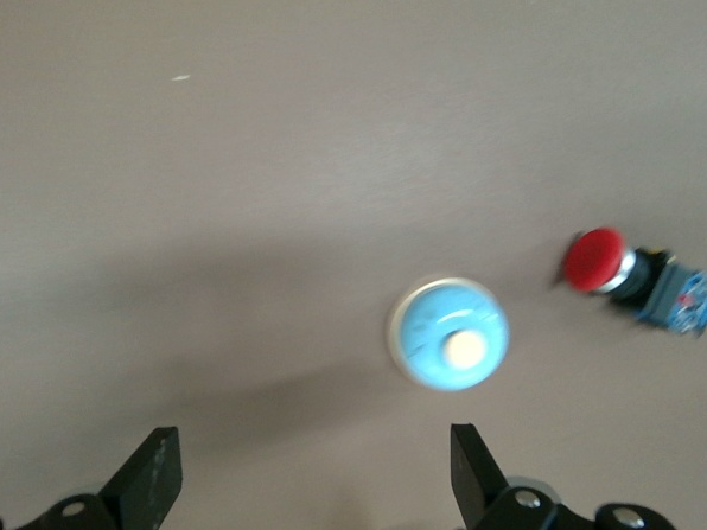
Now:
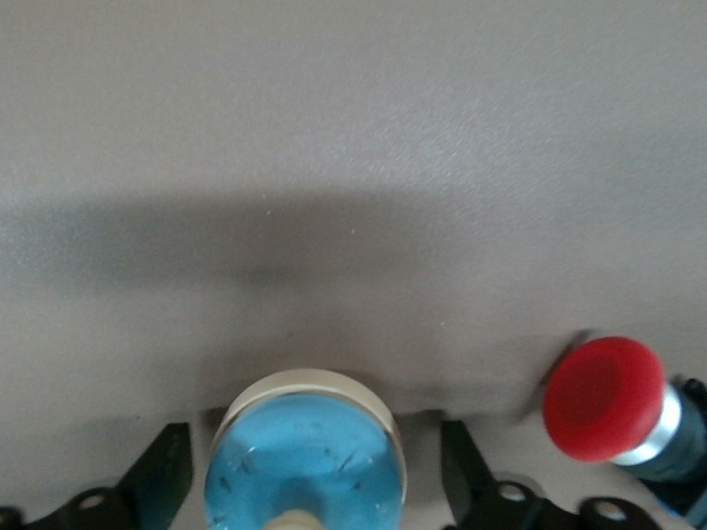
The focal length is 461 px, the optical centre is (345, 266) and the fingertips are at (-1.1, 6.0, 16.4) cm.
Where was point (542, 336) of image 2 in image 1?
[558, 239]
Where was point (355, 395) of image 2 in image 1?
[468, 284]
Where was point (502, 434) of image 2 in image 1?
[544, 296]
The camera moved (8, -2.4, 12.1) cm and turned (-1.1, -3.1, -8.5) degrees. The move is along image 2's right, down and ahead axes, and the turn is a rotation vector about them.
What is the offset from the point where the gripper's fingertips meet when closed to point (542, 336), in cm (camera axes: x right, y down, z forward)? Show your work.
In image 1: (558, 239)
Lens distortion: small
Without the rotation = (558, 239) rotated by (1.1, 3.1, 8.5) degrees = (592, 264)
Shift in y = 264 - 336 = -72 px
Pixels from centre = 264 - 266 = -2 px
Depth = (focal length * move down - pixels from centre * move ahead) / shift = (461 * (-2.4) - (-2) * 12.1) / (-72) = (-1106.4 - (-24.2)) / (-72) = -1082.2 / (-72) = 15.0 cm
Right of the camera = (x - centre x) * depth / focal length = (542 - 345) * 15.0 / 461 = 6.4 cm
Down from the camera = (y - centre y) * depth / focal length = (336 - 266) * 15.0 / 461 = 2.3 cm
From the fingertips = (right, down, depth) - fingertips = (6.4, 2.3, 15.0) - (-1.1, 6.0, 16.4) = (7.5, -3.7, -1.4) cm
Would closing now pinch that exact spot? no
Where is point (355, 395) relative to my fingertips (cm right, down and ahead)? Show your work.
In image 1: (468, 284)
Lens distortion: small
Without the rotation = (468, 284) rotated by (1.1, 3.1, 8.5) degrees = (491, 296)
Shift in x = 491 - 355 = 136 px
Pixels from centre = 491 - 345 = 146 px
Depth = (focal length * move right - pixels from centre * move ahead) / shift = (461 * 8 - 146 * 12.1) / 136 = (3688 - 1766.6) / 136 = 1921.4 / 136 = 14.1 cm
Right of the camera = (x - centre x) * depth / focal length = (355 - 345) * 14.1 / 461 = 0.3 cm
Down from the camera = (y - centre y) * depth / focal length = (395 - 266) * 14.1 / 461 = 3.9 cm
From the fingertips = (right, down, depth) - fingertips = (0.3, 3.9, 14.1) - (-1.1, 6.0, 16.4) = (1.4, -2.1, -2.3) cm
Would closing now pinch that exact spot? no
